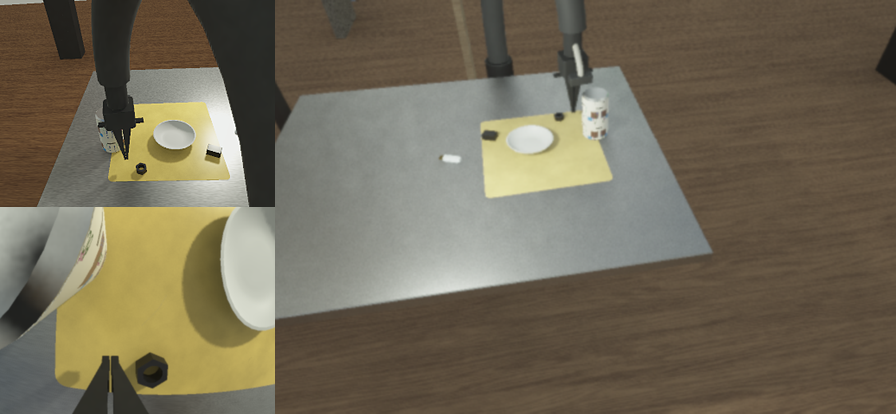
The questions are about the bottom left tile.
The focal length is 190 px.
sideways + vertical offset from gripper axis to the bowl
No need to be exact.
right: 14 centimetres, then up: 8 centimetres

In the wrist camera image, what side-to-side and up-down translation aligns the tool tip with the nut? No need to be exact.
right: 4 centimetres, then down: 3 centimetres

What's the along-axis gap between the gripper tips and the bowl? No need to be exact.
2 centimetres

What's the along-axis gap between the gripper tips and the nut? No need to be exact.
2 centimetres

